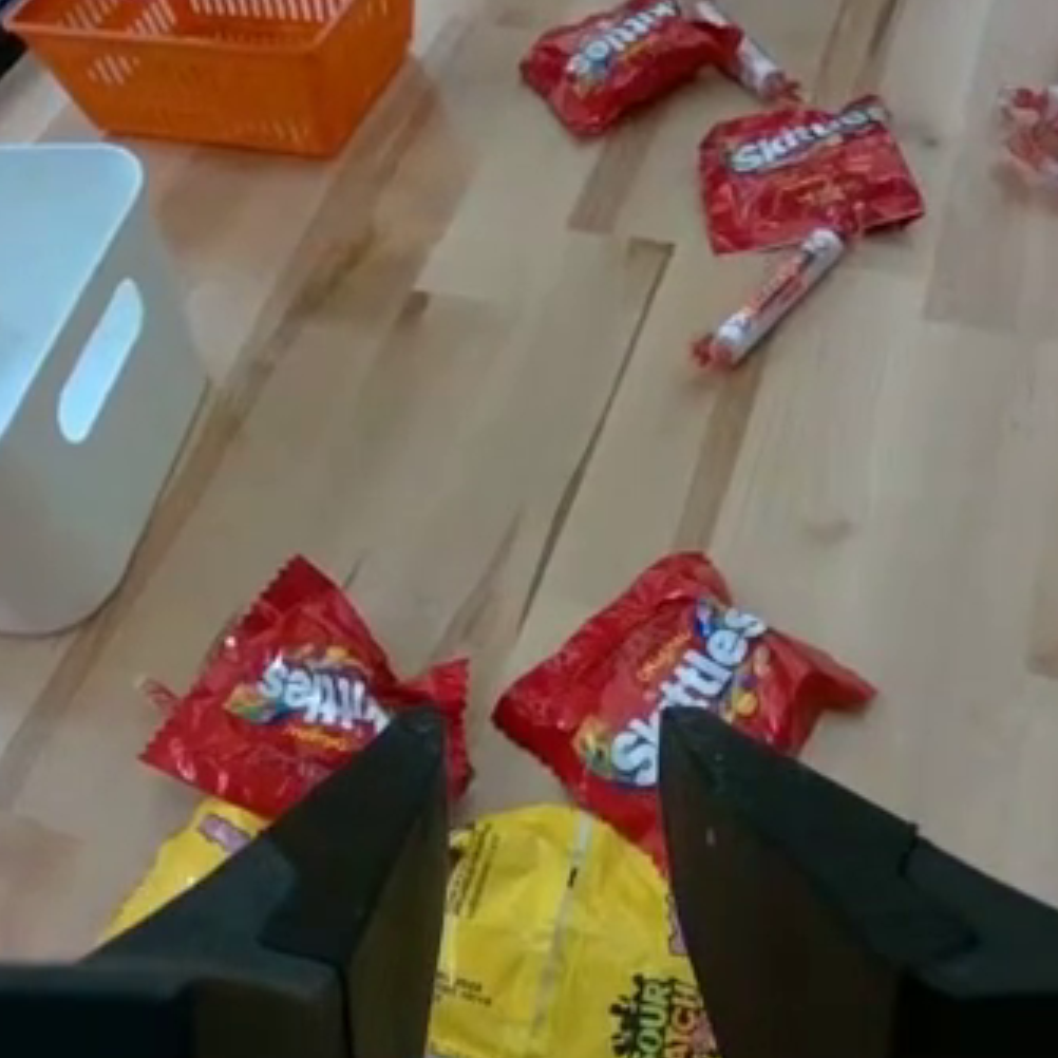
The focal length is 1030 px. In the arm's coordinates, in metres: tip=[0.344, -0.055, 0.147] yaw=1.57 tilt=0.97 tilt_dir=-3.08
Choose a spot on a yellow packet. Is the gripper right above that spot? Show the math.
Yellow packet: pixel (555, 939)
Going straight down, the gripper lands at: (577, 1034)
Error right in the picture ≈ -0.004 m
Error up in the picture ≈ 0.020 m
Picture right, in the arm's axes = (cos(yaw), sin(yaw)) = (cos(1.57), sin(1.57)) = (0.001, 1.000)
Picture up, in the arm's axes = (-sin(yaw), cos(yaw)) = (-1.000, 0.001)
Move = error right * picture right + error up * picture up = -0.004 * (0.001, 1.000) + 0.020 * (-1.000, 0.001) = (-0.020, -0.004) m
New position = tip + move = (0.344, -0.055) + (-0.020, -0.004) = (0.324, -0.059) m
Length of the move = sqrt((-0.020)^2 + (-0.004)^2) = 0.02040 m
Lined up (within 0.02 m)? 0.02040 >= 0.02, so no
